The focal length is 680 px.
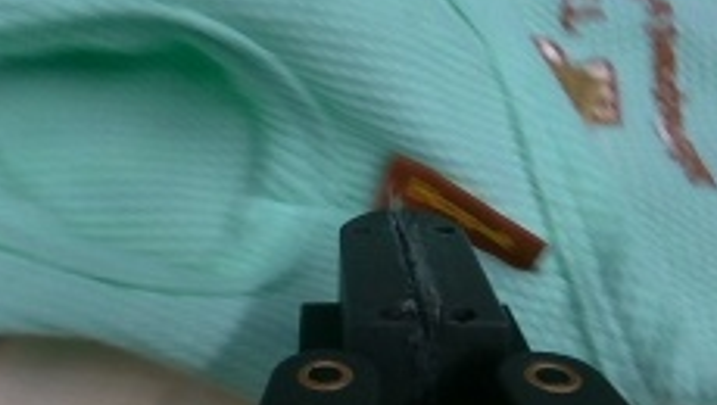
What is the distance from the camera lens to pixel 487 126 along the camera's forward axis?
117 mm

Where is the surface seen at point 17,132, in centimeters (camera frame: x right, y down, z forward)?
(-5.8, -1.2, 11.3)

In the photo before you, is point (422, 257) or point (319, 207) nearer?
point (422, 257)

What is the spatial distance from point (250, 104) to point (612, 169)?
0.065 meters

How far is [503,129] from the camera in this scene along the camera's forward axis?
0.390ft

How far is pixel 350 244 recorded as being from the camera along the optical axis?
9.1 centimetres

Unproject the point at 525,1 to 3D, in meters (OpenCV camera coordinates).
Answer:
(0.037, -0.045, 0.153)

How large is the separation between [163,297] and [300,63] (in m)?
0.045

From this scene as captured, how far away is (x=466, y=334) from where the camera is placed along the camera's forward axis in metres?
0.074

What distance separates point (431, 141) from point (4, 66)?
7.7 centimetres

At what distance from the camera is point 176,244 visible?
10.5 centimetres

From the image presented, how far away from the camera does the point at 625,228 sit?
11.3cm

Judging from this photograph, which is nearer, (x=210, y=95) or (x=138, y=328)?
(x=138, y=328)

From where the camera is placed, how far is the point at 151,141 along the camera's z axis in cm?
11.4

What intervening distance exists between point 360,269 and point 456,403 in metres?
0.020

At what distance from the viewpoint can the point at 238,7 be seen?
0.383ft

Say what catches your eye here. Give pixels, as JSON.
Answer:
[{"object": "small orange tag", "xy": [462, 207]}]
